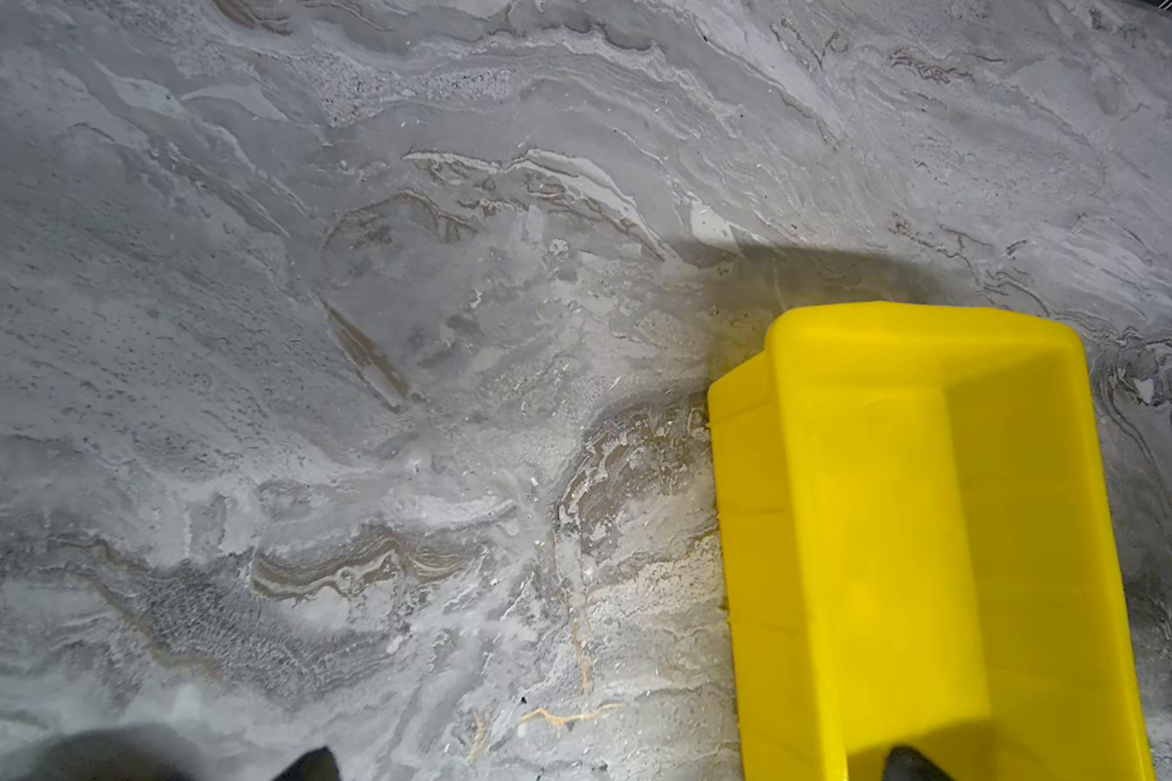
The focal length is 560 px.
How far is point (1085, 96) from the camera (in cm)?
42.8
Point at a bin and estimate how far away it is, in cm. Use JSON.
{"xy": [909, 515], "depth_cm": 31.7}
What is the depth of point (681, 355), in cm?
28.5
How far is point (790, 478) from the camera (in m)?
0.21
